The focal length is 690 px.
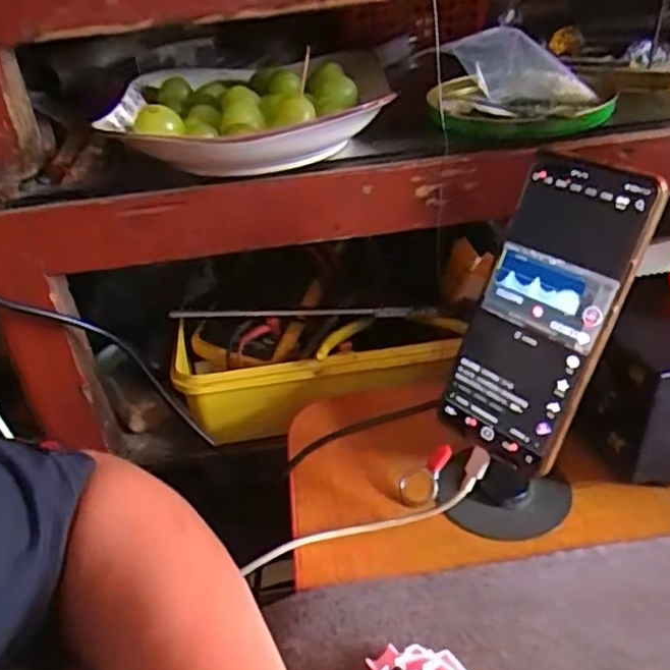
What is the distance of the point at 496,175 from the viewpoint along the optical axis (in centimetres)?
46.1

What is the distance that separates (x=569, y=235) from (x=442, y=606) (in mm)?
208

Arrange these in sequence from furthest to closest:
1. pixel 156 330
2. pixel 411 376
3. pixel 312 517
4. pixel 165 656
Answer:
pixel 156 330 → pixel 411 376 → pixel 312 517 → pixel 165 656

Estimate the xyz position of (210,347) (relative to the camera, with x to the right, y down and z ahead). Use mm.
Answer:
(-111, 11, 613)

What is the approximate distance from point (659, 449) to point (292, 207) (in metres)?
0.271

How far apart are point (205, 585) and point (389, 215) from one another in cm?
27.3

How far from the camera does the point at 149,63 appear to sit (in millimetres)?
610

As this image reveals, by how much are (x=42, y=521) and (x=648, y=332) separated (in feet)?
1.132

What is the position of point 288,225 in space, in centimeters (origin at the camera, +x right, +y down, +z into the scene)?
(-3.1, -7.3, 46.1)

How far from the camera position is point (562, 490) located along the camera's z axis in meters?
0.433

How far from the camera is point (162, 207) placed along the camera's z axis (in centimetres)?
44.6

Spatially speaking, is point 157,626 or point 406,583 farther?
point 406,583

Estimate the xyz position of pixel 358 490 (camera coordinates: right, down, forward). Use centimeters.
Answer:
(1.6, 10.2, 45.5)

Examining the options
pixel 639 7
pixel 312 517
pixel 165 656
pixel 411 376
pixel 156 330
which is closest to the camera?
pixel 165 656

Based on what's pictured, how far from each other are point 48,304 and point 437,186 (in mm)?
275

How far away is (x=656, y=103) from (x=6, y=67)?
45.1 cm

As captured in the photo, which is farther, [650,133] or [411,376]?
[411,376]

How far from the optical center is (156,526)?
1.044ft

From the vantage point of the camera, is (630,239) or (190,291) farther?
(190,291)

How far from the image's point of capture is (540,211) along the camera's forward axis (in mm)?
382

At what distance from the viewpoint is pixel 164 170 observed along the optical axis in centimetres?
45.0

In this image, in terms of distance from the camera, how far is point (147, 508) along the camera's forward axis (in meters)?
0.327

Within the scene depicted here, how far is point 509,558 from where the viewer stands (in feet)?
1.285
